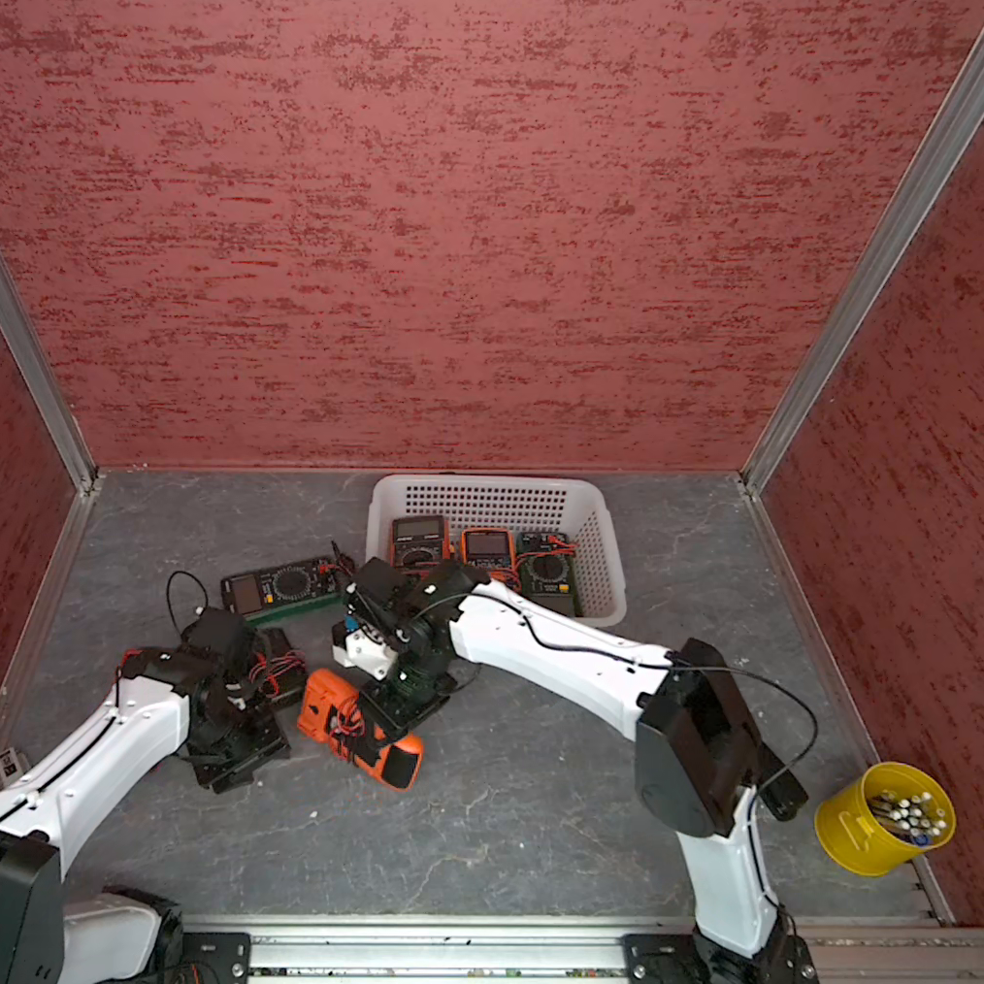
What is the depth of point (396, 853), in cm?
83.8
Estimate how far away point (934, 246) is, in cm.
87.1
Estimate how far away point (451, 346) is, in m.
1.07
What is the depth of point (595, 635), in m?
0.56
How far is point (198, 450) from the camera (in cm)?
124.0
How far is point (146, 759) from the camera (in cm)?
56.0
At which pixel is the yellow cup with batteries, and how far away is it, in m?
(879, 823), 0.749 m
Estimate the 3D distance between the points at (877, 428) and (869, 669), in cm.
33.5
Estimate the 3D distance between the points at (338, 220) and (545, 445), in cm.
52.6
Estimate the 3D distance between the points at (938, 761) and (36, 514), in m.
1.30
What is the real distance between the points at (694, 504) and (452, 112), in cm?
73.3
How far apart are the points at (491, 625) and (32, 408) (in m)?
0.88
